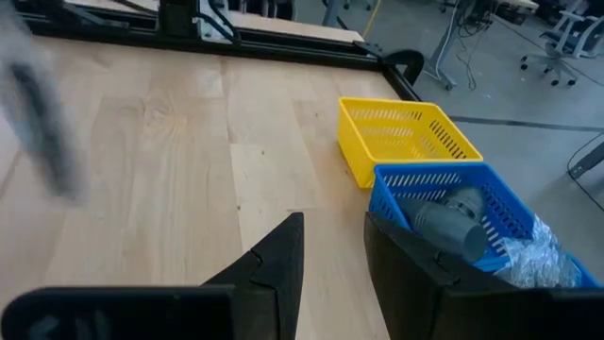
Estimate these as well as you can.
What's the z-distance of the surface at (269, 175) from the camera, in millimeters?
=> 334 millimeters
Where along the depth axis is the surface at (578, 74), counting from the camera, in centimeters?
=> 370.7 centimeters
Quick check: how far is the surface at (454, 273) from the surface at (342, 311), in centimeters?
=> 21.0 centimeters
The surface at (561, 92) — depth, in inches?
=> 133.2 inches
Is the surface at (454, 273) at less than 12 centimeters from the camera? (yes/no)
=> Yes
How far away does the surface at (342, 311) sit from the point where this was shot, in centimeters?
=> 24.9 centimeters
